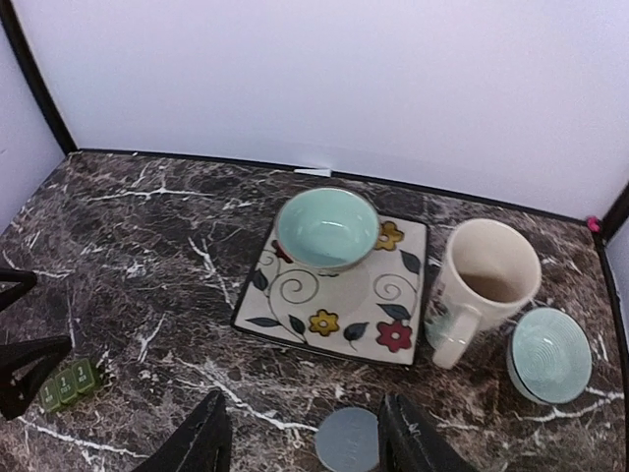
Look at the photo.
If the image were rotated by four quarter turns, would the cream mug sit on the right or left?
right

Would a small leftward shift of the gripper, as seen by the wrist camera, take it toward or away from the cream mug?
away from

